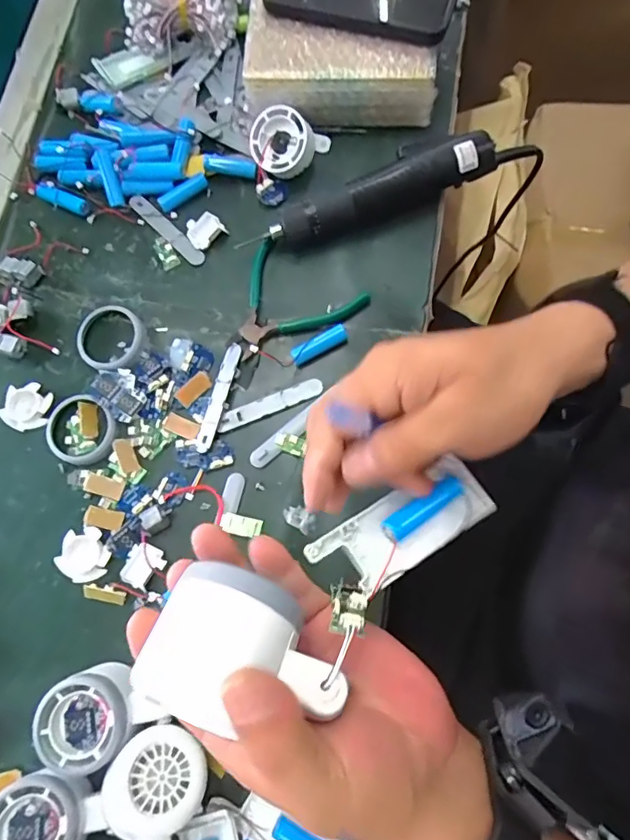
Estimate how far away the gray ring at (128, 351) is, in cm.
44.8
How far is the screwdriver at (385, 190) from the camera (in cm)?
45.2
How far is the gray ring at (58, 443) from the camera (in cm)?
42.7
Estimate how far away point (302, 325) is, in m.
0.438
